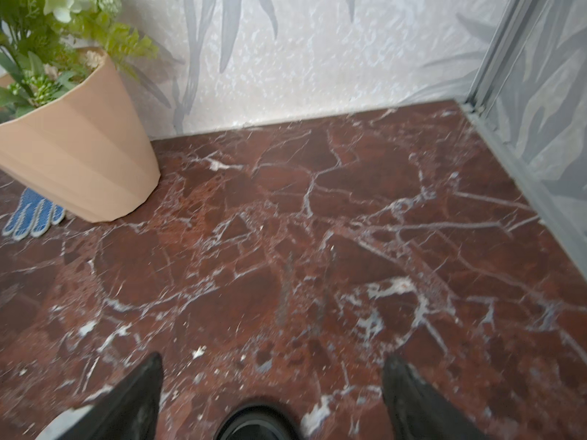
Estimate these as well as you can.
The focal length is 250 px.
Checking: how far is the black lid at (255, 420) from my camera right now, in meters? ~0.22 m
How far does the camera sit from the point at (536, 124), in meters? ~0.41 m
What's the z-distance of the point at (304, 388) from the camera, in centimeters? ~24 cm
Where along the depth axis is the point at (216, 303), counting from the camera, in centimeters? ~30 cm
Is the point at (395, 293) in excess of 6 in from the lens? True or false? True
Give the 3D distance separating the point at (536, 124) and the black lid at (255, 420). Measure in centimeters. ~54 cm
